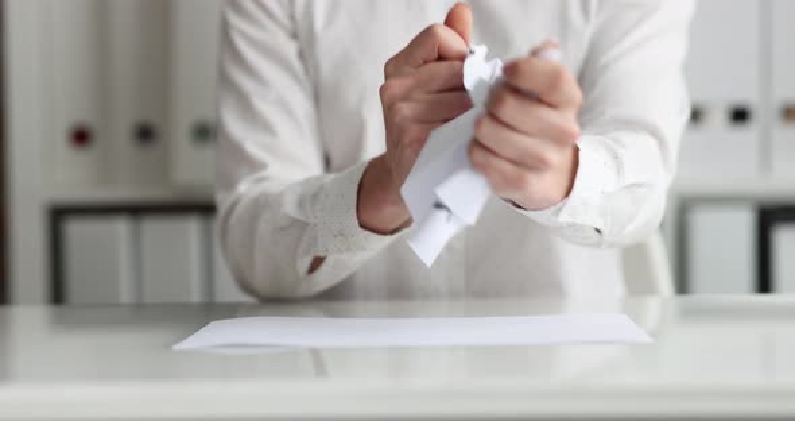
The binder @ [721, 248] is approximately 0.08 m in width.
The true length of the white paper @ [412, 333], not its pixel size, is 0.32 m.
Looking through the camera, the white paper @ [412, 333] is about 1.24 m away.
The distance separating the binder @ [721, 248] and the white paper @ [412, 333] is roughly 0.93 m.
